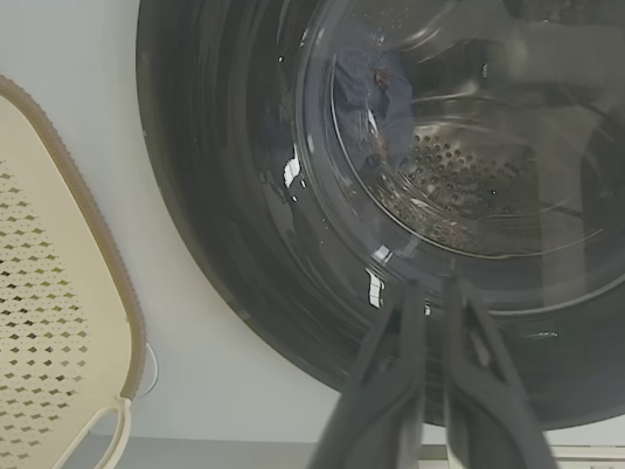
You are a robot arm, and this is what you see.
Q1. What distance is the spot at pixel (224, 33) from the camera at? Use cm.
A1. 37.4 centimeters

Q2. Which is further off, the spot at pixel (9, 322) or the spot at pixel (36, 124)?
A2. the spot at pixel (9, 322)

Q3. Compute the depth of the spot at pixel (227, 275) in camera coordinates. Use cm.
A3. 43.8 centimeters

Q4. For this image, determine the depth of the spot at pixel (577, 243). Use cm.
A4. 39.4 centimeters

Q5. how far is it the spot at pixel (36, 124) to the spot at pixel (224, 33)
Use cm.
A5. 16.0 centimeters

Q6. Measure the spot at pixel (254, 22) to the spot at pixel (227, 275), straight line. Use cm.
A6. 17.8 centimeters

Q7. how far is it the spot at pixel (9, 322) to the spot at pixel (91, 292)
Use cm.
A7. 7.8 centimeters

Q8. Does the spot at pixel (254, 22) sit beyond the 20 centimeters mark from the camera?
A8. yes

